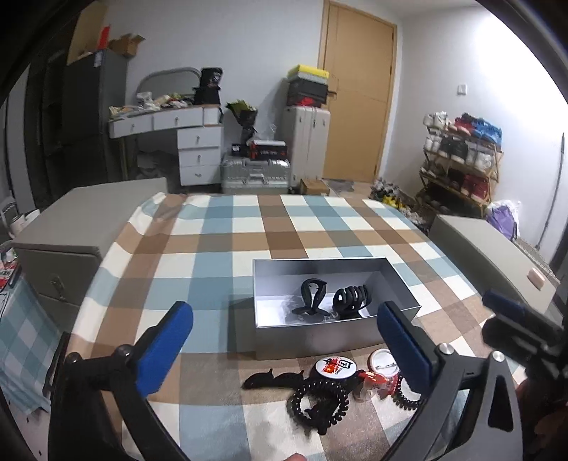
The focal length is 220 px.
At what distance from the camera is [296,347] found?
7.98 inches

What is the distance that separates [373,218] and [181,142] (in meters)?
1.498

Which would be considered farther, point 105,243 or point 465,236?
point 465,236

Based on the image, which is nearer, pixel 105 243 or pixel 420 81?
pixel 105 243

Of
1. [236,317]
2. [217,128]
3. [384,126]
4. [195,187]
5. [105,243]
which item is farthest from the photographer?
[384,126]

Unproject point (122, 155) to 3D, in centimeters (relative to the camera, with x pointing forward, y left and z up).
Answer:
(139.7, 140.7, 76.1)

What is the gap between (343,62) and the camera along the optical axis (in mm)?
1597

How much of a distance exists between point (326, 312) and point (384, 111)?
255.5 centimetres

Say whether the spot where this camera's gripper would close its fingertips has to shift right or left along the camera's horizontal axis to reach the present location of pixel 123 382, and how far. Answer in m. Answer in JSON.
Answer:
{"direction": "left", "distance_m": 0.053}

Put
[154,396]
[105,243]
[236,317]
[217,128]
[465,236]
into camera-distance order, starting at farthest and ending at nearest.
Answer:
[217,128] → [465,236] → [105,243] → [236,317] → [154,396]

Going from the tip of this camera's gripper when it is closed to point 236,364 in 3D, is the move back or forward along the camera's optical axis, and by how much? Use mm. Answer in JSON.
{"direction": "forward", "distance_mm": 73}

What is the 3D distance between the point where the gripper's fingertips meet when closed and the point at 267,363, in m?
0.124

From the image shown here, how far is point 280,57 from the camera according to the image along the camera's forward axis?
150.0 centimetres

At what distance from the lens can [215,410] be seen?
0.507 ft

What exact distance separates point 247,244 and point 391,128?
2.515 meters

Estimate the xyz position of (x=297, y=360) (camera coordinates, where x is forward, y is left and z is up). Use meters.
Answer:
(0.214, -0.014, -0.129)

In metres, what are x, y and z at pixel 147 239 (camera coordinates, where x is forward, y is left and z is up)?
(0.374, 0.271, 0.007)

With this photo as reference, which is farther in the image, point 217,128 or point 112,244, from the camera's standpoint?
point 217,128

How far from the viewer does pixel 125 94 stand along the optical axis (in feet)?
4.273

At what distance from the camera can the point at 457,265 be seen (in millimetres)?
429

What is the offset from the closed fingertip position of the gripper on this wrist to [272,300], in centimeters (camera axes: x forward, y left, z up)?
(15.2, 1.5, -4.1)

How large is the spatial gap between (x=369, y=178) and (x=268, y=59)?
1.761m

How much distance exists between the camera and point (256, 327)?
17.7 cm

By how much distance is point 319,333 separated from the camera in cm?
19.3

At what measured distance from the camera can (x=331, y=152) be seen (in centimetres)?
216.2

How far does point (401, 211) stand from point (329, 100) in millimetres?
1316

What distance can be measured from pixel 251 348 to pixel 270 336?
55 millimetres
